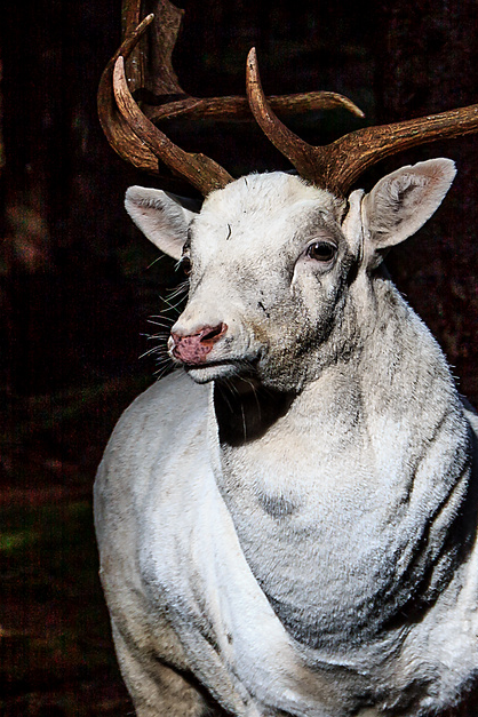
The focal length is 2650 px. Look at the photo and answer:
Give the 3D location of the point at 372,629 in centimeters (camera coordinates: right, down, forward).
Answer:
(34, 68, 665)

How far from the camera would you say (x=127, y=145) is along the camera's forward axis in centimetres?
742

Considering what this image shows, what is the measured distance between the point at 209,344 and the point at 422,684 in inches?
52.3

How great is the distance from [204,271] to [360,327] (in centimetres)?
49

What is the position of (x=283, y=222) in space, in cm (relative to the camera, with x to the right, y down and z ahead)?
(11, -34, 656)

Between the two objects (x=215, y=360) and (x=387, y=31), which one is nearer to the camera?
(x=215, y=360)

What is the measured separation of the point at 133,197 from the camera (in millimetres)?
7337

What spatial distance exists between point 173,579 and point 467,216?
18.7 ft

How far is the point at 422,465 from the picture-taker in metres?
6.66

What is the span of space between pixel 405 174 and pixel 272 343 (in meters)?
0.65

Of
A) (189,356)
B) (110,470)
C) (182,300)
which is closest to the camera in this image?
(189,356)

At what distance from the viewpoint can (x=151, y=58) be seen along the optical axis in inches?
341

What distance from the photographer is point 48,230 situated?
23079mm

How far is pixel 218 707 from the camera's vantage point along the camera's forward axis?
9.10 meters

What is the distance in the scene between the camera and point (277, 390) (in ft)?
21.5

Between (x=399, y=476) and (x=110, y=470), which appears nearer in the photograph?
(x=399, y=476)

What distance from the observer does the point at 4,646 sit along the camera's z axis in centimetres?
1579

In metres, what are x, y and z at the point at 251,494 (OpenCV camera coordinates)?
(0.03, 0.34, 6.70)

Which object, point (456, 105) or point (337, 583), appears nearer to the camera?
point (337, 583)

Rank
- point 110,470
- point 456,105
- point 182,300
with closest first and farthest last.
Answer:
1. point 182,300
2. point 110,470
3. point 456,105

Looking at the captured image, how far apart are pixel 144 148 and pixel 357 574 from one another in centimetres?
151

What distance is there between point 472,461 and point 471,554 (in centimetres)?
28

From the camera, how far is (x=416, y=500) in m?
6.61
